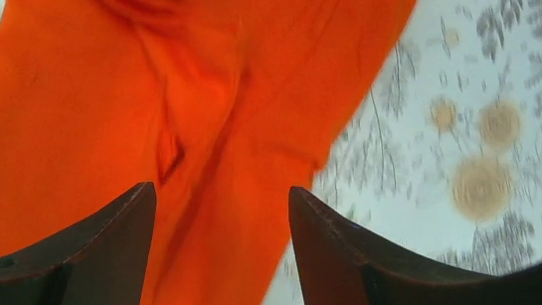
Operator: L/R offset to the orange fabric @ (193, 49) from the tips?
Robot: Left 1.6 centimeters
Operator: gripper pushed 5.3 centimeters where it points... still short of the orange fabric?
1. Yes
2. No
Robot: 1
